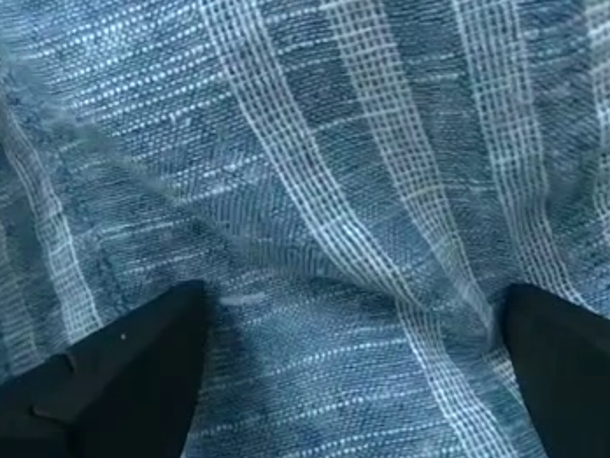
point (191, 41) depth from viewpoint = 3.4 inches
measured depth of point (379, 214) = 3.8 inches
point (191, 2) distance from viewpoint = 3.3 inches
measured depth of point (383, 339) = 4.1 inches
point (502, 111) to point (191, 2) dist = 2.1 inches
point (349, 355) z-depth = 4.1 inches
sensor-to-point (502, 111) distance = 3.7 inches
